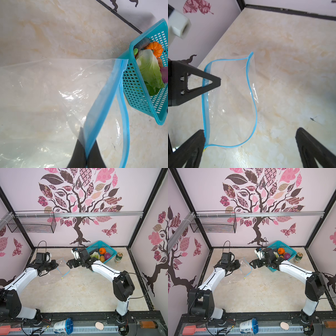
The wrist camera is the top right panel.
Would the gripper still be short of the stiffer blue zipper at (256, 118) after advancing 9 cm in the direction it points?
yes
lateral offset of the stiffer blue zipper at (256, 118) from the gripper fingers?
right: 22 mm
